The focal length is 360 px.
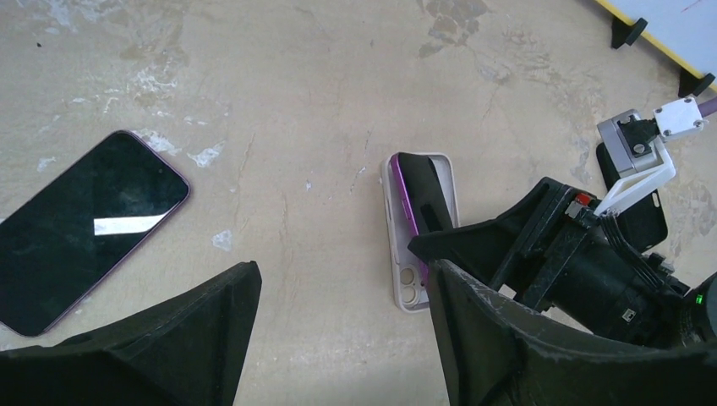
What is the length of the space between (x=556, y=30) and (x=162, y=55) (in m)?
0.444

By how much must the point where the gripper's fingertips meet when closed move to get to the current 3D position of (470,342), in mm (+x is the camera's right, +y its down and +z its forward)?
(36, 12, -51)

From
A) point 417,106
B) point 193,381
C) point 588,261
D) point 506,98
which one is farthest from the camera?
point 506,98

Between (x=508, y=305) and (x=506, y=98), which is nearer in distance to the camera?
(x=508, y=305)

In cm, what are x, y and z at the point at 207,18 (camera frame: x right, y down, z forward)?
(-13.2, -15.8, 30.3)

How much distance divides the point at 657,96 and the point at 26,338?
74.3 cm

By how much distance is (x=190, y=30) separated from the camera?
297 mm

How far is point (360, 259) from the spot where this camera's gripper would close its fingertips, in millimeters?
189

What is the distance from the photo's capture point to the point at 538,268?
23.2 centimetres

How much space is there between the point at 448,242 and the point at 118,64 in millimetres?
286

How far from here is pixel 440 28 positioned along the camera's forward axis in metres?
0.386

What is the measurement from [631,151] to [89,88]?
0.374 m

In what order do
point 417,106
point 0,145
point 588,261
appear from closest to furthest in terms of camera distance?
point 588,261 < point 0,145 < point 417,106

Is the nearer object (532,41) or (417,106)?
(417,106)

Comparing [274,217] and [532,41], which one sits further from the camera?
[532,41]

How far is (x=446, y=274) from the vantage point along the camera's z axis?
0.409 ft

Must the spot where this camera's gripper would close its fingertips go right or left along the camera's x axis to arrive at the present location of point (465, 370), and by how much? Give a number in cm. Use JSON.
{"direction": "right", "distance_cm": 3.6}

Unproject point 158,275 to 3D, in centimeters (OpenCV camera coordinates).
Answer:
(-15.8, 5.3, 27.7)

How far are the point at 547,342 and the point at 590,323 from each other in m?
0.193

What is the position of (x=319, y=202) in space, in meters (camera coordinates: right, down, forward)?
(-0.040, -0.004, 0.326)

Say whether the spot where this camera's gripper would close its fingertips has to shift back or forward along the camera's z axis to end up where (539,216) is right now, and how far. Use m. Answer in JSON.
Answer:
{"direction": "forward", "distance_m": 0.067}

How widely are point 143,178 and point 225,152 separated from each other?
63 millimetres

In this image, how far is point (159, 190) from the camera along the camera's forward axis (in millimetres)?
273

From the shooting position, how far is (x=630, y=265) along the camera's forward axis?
0.217m

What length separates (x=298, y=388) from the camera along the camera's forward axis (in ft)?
1.013

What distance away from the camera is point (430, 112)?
0.375m

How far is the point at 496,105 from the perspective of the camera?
0.406 metres
